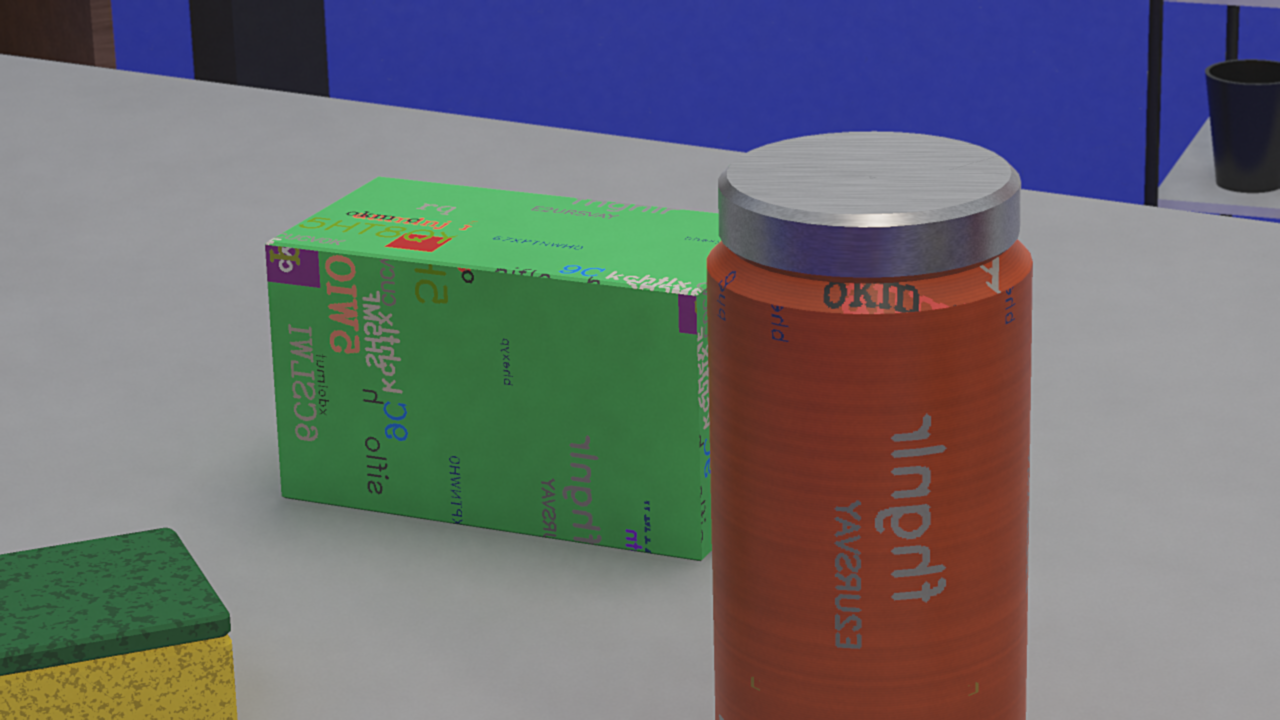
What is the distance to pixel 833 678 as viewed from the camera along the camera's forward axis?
0.732m

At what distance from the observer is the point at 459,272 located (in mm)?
915

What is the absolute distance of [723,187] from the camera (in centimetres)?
72.4

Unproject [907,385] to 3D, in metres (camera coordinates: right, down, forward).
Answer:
(0.056, 0.005, 0.708)

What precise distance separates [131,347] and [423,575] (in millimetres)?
215

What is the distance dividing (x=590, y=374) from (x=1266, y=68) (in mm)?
1734

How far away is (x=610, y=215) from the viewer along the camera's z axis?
951 millimetres

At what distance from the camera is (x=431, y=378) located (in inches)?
36.59

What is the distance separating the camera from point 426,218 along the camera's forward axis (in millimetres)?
953

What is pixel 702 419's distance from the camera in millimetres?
901

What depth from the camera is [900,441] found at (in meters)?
0.712

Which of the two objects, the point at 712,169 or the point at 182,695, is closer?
the point at 182,695

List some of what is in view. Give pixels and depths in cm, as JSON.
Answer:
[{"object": "jar", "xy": [870, 431], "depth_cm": 71.1}]

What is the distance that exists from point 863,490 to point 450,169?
0.569 meters

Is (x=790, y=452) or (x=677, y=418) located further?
(x=677, y=418)

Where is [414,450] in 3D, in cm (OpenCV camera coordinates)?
(-6.2, 2.5, 93.9)

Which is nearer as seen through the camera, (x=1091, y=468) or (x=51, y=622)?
(x=51, y=622)

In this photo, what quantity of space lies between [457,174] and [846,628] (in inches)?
21.91
